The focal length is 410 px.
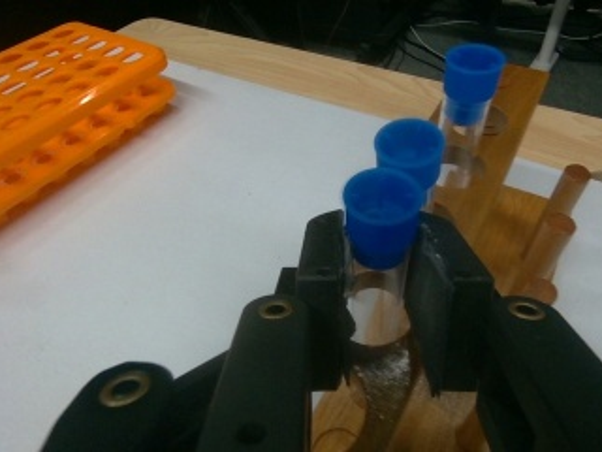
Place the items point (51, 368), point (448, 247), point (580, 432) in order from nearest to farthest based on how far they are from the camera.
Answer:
point (580, 432), point (448, 247), point (51, 368)

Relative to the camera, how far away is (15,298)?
238 millimetres

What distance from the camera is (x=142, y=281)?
233mm

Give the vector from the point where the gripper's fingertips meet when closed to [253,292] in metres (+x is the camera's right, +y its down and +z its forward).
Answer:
(-0.043, 0.029, 0.106)

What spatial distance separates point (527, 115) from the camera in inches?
5.94

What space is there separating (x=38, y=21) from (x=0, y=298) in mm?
1029

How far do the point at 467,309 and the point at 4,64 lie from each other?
379mm

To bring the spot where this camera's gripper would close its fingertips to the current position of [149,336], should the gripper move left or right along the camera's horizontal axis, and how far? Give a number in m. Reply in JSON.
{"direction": "left", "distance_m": 0.093}

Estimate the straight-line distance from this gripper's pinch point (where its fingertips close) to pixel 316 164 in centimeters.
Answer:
17.2

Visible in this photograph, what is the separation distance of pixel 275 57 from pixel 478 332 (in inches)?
15.92

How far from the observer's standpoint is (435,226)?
0.278 ft

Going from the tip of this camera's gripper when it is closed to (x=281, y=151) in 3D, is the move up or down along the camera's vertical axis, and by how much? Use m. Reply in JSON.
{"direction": "up", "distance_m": 0.059}

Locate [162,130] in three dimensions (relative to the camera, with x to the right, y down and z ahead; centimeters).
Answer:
(-10.6, -7.4, 32.7)

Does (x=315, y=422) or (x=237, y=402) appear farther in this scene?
(x=315, y=422)

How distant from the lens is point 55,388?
7.85 inches

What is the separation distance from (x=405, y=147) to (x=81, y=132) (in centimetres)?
28.1

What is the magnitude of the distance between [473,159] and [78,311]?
210 millimetres

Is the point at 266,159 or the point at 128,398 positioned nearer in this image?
the point at 128,398

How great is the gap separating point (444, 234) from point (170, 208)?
219 millimetres

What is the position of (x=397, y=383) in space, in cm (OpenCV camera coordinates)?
(2.0, 3.2, 8.1)

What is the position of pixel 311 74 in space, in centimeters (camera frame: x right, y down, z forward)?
(1.1, -14.5, 39.1)

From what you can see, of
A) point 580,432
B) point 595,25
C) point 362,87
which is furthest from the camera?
point 595,25

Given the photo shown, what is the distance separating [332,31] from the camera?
1403mm

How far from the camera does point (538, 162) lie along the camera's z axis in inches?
10.78

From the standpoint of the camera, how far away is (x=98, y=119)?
11.94 inches

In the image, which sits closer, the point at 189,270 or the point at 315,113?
the point at 189,270

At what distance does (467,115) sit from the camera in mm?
120
